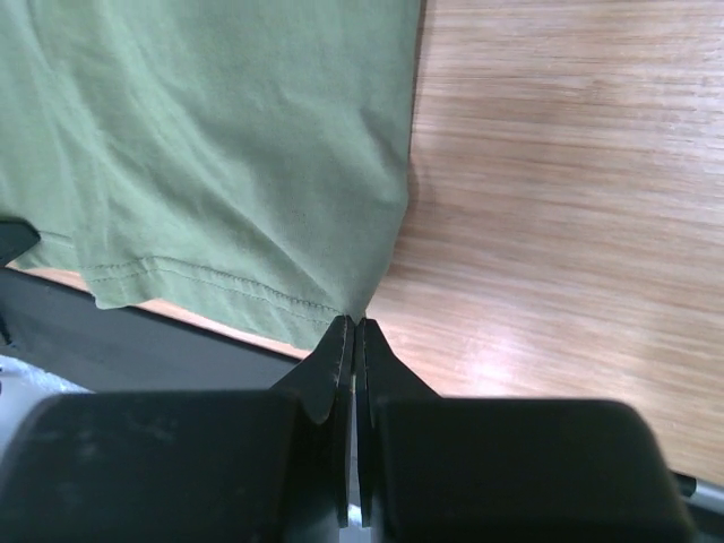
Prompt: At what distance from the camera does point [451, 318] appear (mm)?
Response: 169 mm

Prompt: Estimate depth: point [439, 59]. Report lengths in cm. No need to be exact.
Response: 12 cm

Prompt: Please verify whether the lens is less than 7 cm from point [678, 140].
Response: no

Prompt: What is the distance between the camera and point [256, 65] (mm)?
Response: 145 mm

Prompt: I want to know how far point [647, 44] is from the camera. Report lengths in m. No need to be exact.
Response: 0.10 m

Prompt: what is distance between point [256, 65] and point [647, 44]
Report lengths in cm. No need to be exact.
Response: 11 cm

